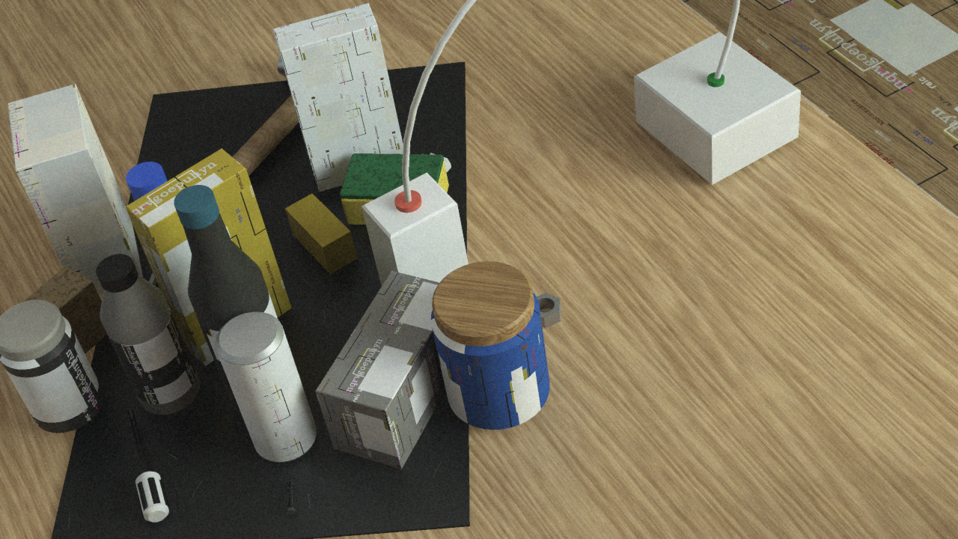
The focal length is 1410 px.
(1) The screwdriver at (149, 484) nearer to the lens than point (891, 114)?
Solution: yes
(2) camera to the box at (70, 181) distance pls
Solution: Maybe 122 cm.
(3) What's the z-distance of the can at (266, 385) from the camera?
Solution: Estimated at 108 cm.
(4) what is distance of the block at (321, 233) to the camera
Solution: Its depth is about 129 cm.
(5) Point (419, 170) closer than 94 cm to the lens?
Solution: no
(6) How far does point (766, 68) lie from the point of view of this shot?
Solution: It's 133 cm away.
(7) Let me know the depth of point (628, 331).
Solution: Approximately 121 cm.
